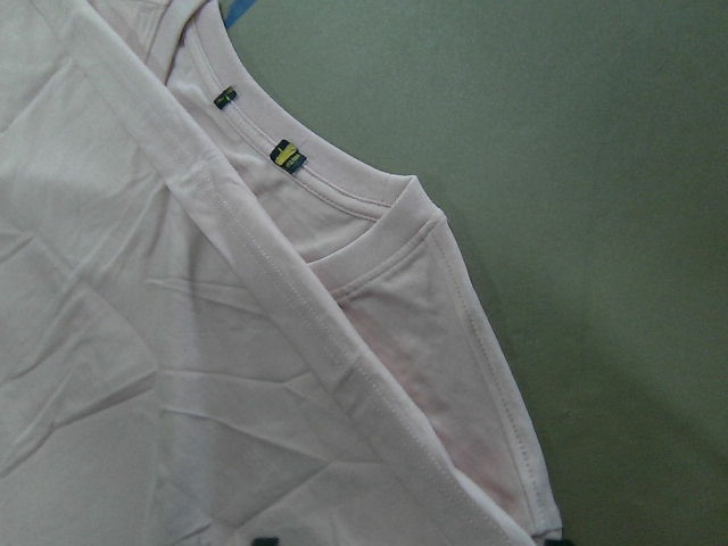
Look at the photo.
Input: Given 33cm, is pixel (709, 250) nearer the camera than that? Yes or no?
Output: Yes
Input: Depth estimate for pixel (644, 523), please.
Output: 19.8cm
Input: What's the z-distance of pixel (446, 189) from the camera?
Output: 23.5cm
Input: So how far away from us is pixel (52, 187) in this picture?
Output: 29.5cm
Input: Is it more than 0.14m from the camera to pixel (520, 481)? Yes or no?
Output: Yes
